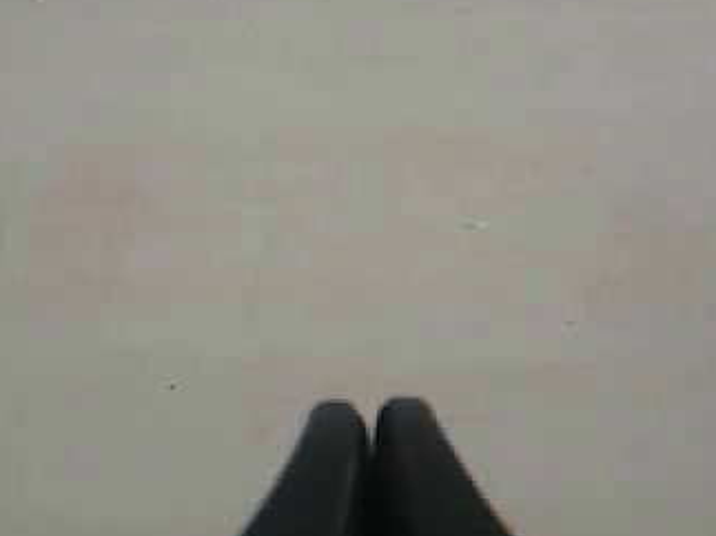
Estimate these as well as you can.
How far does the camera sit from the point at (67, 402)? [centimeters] About 35.2 cm.
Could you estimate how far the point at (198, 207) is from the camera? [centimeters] 43.4 cm, roughly.
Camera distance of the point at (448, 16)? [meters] Close to 0.562 m.
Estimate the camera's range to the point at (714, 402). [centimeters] About 34.9 cm from the camera.
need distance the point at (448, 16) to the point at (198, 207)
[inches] Looks like 7.9 in.
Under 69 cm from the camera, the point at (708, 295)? Yes
